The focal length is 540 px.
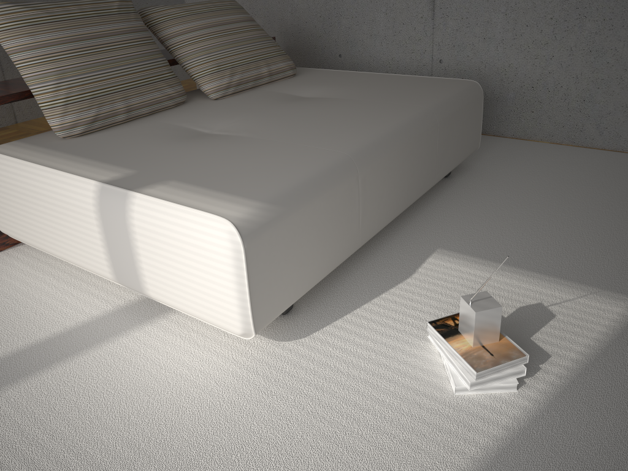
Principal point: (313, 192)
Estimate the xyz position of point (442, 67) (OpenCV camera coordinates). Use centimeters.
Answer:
(93, -90, 391)

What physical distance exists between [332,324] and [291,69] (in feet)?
6.61

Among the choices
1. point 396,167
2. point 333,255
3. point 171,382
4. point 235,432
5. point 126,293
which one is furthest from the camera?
point 396,167

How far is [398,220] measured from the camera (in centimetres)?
270

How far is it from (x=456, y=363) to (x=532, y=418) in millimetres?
246

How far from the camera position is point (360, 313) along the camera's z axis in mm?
2005

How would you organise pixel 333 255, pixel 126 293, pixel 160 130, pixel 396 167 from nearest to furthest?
pixel 333 255 → pixel 126 293 → pixel 396 167 → pixel 160 130

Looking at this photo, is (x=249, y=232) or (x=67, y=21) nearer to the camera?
(x=249, y=232)

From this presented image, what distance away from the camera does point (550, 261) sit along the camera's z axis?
2.27 m

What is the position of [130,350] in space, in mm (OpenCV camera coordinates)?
(-635, 549, 1880)

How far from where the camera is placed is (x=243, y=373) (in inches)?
68.7

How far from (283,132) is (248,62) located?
1000 mm

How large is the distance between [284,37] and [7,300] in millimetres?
3144

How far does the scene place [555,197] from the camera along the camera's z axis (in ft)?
9.35

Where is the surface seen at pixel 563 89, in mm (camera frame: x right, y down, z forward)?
(1612, -661, 3505)

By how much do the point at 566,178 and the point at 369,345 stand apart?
1.86 m

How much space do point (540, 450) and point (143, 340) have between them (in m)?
1.31

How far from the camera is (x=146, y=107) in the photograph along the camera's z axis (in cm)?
275

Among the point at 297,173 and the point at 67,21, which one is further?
the point at 67,21

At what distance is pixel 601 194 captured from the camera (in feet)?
9.38

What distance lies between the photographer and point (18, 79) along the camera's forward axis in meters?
2.88

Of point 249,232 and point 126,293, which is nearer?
point 249,232

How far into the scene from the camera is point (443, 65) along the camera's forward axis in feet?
12.8
